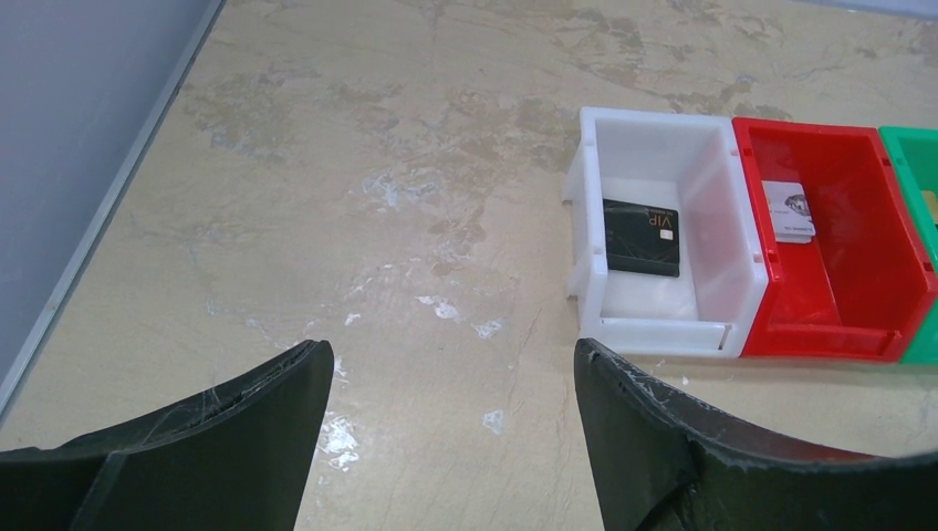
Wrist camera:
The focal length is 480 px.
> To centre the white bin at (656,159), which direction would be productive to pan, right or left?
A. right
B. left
A
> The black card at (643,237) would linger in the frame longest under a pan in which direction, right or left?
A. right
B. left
A
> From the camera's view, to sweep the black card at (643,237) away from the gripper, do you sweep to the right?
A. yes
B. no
A
